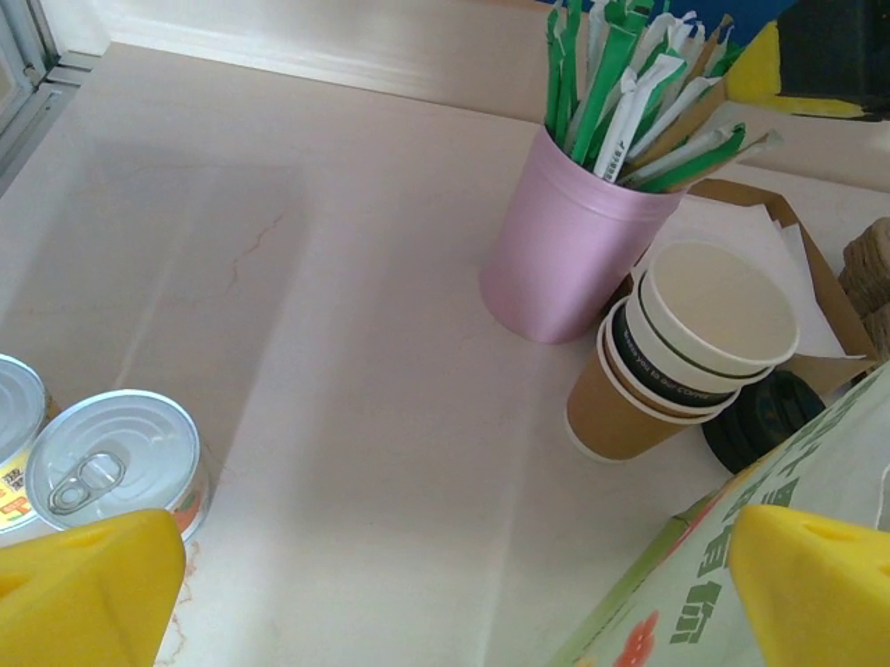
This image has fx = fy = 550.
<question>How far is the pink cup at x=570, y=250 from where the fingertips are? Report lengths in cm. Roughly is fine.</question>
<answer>30 centimeters</answer>
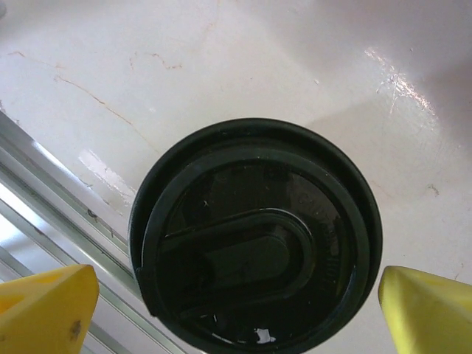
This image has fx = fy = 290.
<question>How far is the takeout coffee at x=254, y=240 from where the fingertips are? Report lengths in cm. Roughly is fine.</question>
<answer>2 centimeters</answer>
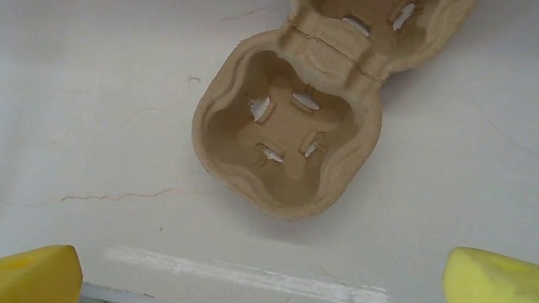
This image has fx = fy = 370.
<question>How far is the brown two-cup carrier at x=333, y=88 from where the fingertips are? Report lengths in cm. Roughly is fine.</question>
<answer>15 centimeters</answer>
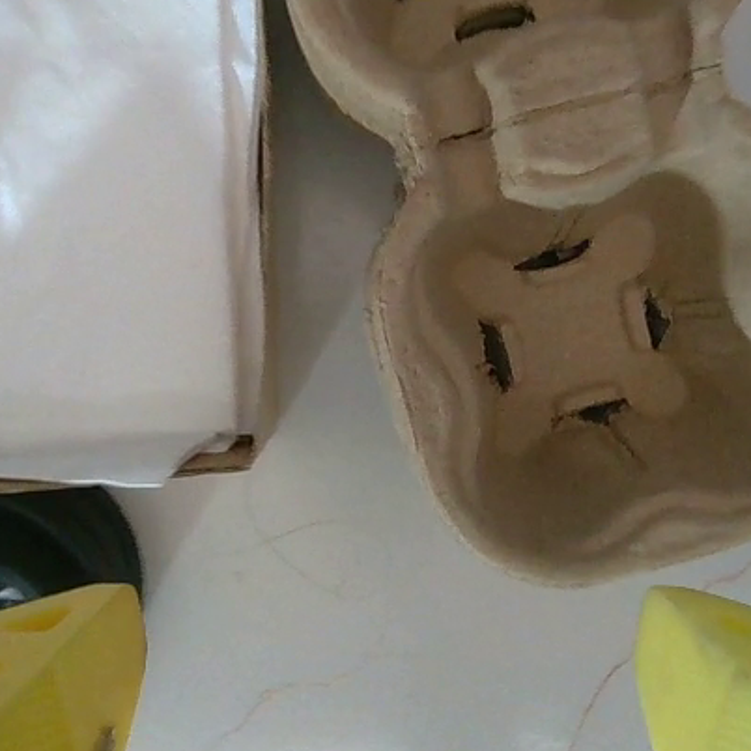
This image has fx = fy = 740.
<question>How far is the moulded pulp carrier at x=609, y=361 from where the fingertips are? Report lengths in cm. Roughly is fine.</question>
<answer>13 centimeters</answer>
